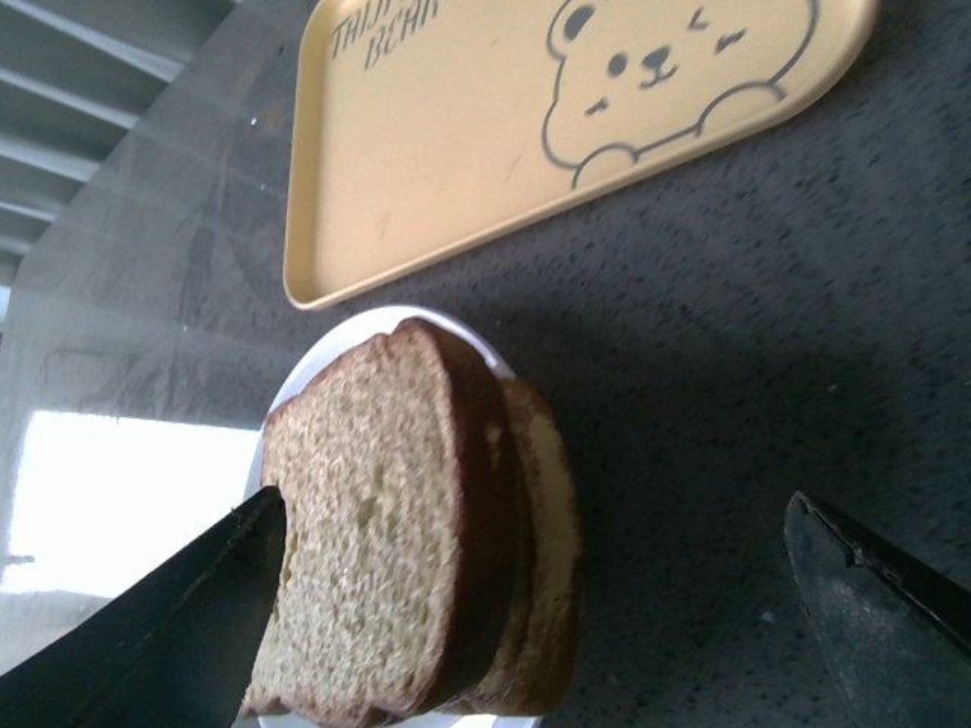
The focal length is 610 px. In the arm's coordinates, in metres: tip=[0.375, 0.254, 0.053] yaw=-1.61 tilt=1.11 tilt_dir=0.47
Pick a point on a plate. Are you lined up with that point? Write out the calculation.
Plate: pixel (339, 337)
Where the gripper would land if lowered vertically: (762, 550)
Gap right in the image ≈ -0.161 m
Gap up in the image ≈ 0.099 m
Image right, in the arm's axes = (cos(yaw), sin(yaw)) = (cos(-1.61), sin(-1.61)) = (-0.039, -0.999)
Image up, in the arm's axes = (-sin(yaw), cos(yaw)) = (0.999, -0.039)
Move = gap right × image right + gap up × image up = -0.161 × (-0.039, -0.999) + 0.099 × (0.999, -0.039) = (0.105, 0.157) m
New position = tip + move = (0.375, 0.254) + (0.105, 0.157) = (0.480, 0.411) m
Distance to move = √(0.105² + 0.157²) = 0.189 m
Lined up (within 0.02 m)? 0.189 ≥ 0.02, so no
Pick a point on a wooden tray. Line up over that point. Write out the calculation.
Wooden tray: pixel (460, 120)
Where the gripper would land if lowered vertically: (762, 550)
Gap right in the image ≈ -0.103 m
Gap up in the image ≈ 0.203 m
Image right, in the arm's axes = (cos(yaw), sin(yaw)) = (cos(-1.61), sin(-1.61)) = (-0.039, -0.999)
Image up, in the arm's axes = (-sin(yaw), cos(yaw)) = (0.999, -0.039)
Move = gap right × image right + gap up × image up = -0.103 × (-0.039, -0.999) + 0.203 × (0.999, -0.039) = (0.207, 0.095) m
New position = tip + move = (0.375, 0.254) + (0.207, 0.095) = (0.582, 0.349) m
Distance to move = √(0.207² + 0.095²) = 0.228 m
Lined up before moving (within 0.02 m)? 0.228 ≥ 0.02, so no
